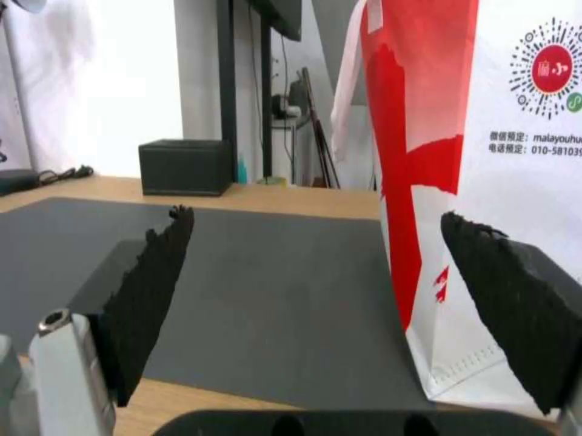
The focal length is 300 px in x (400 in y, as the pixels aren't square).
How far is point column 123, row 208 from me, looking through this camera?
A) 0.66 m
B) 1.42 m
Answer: A
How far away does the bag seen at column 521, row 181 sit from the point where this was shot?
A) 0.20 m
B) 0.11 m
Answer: A
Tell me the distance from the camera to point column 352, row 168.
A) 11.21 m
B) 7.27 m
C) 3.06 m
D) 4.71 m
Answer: C
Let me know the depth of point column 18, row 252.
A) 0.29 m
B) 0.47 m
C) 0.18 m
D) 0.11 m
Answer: B
